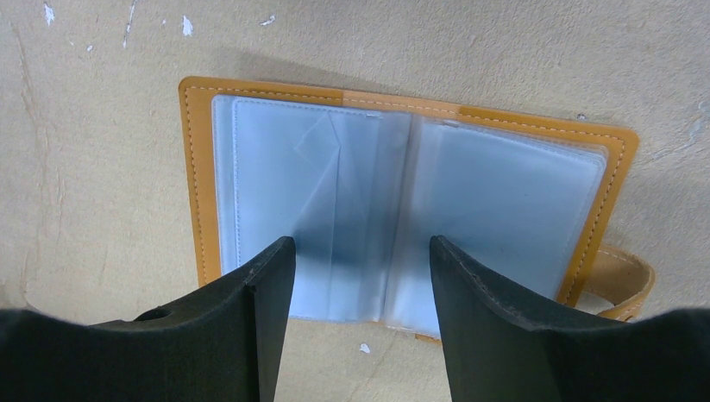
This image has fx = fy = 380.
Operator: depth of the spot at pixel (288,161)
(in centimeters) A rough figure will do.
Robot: Around 14 centimeters.
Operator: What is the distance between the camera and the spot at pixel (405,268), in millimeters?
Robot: Its depth is about 152 millimeters.
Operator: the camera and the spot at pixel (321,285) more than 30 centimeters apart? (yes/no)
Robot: no
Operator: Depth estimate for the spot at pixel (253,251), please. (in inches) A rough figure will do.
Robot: Somewhere near 6 inches.
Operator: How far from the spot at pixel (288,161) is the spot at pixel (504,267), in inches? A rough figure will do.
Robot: It's about 4 inches.
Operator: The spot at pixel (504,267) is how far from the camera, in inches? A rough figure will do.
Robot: Roughly 5 inches from the viewpoint.
